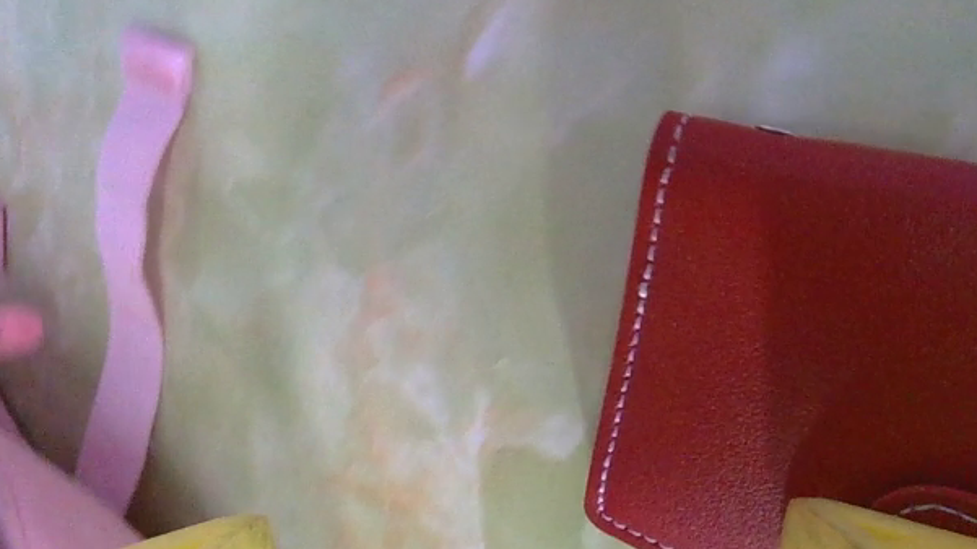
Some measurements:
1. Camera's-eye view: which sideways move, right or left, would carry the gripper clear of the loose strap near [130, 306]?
right
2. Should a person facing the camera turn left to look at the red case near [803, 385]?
yes
